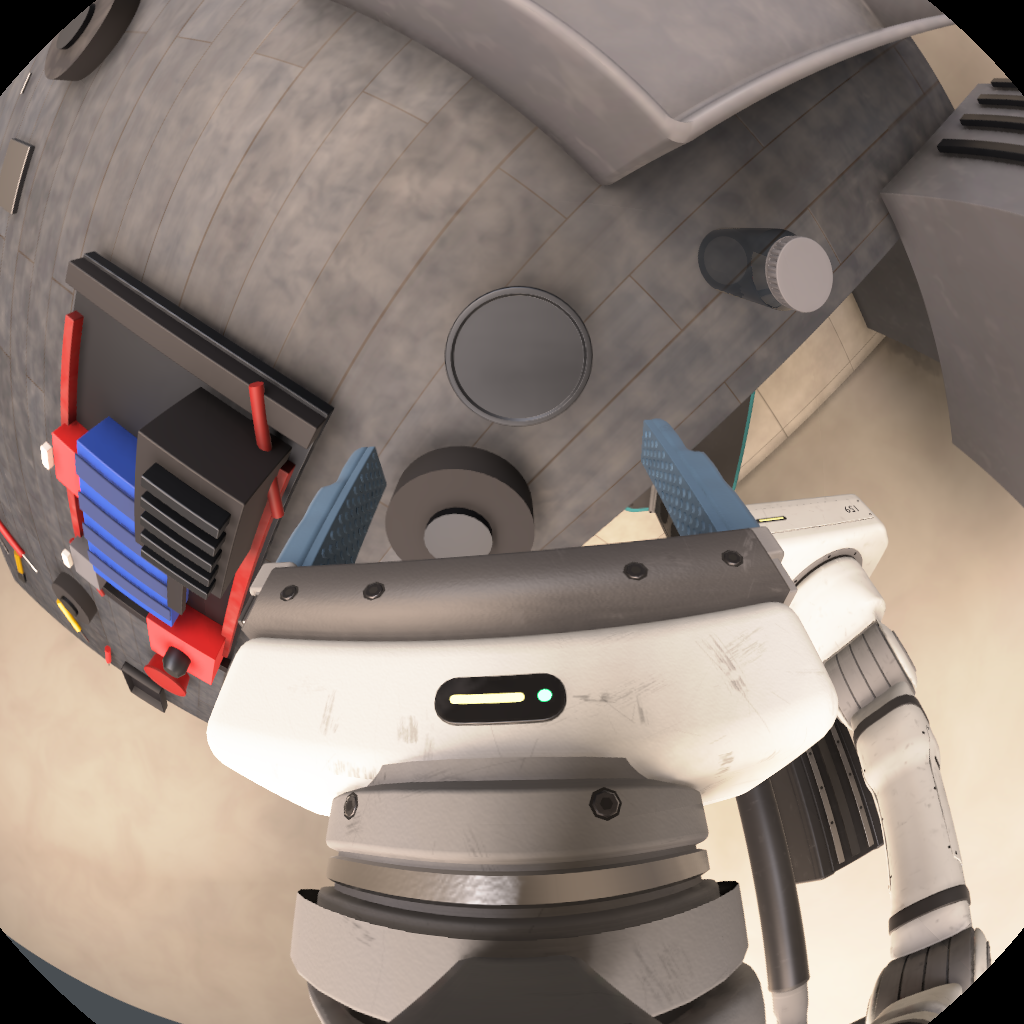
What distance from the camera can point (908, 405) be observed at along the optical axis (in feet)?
2.60

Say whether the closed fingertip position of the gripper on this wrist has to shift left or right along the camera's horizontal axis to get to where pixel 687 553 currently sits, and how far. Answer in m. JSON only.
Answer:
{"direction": "right", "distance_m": 0.036}

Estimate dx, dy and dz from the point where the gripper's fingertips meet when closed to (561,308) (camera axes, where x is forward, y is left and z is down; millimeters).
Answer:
(102, -37, -124)

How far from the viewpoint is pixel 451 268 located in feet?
1.04

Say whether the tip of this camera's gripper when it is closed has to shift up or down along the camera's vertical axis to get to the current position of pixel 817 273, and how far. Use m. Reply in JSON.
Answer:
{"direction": "up", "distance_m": 0.152}

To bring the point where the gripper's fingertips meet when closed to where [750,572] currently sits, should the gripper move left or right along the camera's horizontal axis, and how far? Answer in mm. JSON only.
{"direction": "right", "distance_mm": 47}

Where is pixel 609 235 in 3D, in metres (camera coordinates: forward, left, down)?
(0.297, -0.090, -0.254)

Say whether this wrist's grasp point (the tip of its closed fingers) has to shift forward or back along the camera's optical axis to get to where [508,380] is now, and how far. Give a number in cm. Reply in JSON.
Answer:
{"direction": "forward", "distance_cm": 13.8}

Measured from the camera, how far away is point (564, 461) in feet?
1.46

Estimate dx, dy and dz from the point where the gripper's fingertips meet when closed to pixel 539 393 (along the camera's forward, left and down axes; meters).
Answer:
(0.144, -0.023, -0.069)

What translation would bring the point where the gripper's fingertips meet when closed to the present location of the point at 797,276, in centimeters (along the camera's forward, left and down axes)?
(3.7, -20.7, -14.5)

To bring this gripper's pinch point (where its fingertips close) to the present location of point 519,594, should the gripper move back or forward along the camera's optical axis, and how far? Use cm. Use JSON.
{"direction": "back", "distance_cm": 9.2}

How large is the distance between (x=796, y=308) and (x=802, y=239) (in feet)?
0.18

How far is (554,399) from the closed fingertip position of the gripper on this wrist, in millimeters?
165

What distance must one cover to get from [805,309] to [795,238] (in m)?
0.06

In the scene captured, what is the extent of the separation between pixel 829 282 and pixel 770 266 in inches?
2.17

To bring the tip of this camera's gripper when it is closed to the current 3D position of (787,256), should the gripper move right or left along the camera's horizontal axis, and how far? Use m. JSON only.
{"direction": "right", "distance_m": 0.195}

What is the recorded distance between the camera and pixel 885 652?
11.44 inches

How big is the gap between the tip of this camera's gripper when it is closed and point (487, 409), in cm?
16.4

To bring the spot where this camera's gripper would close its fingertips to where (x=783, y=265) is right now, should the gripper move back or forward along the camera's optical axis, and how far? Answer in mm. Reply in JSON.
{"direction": "forward", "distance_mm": 34}
